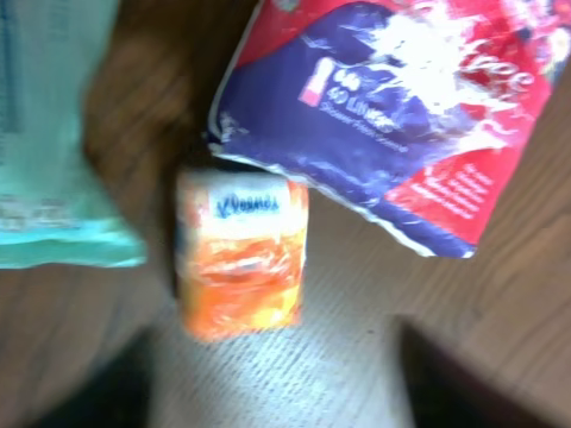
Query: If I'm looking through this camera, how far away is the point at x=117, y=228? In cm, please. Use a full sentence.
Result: The z-distance from the camera to the point at x=117, y=228 is 15.1 centimetres.
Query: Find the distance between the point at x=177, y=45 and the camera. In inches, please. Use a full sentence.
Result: The distance between the lens and the point at x=177, y=45 is 6.5 inches.
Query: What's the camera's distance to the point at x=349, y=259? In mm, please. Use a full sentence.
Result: The distance from the camera to the point at x=349, y=259 is 223 millimetres.
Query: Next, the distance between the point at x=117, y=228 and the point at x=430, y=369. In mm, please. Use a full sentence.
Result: As the crow flies, the point at x=117, y=228 to the point at x=430, y=369 is 125 millimetres.
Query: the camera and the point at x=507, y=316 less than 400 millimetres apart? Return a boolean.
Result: true
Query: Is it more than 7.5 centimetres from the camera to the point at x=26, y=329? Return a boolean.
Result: true
